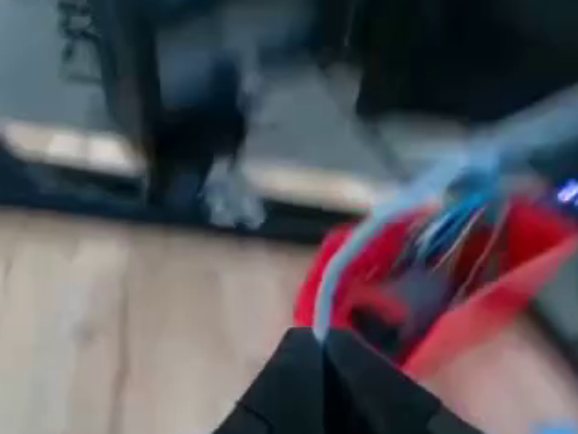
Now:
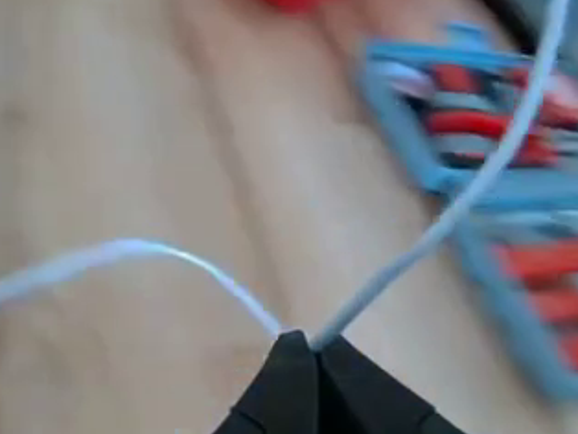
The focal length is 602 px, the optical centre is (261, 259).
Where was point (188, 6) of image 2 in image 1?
hidden
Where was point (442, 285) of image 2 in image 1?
out of view
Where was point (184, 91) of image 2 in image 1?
out of view
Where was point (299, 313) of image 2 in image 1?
out of view
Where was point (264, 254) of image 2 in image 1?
out of view
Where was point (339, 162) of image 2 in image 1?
out of view
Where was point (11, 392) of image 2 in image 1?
out of view
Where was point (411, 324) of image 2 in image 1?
out of view
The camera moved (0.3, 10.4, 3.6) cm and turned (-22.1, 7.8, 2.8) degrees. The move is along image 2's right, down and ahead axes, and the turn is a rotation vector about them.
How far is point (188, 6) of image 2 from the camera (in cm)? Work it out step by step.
Match in image 1: hidden, so can't triangulate
Depth ≈ 38.3 cm
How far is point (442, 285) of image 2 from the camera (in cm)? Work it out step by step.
Match in image 1: out of view, so can't triangulate
Depth ≈ 31.0 cm
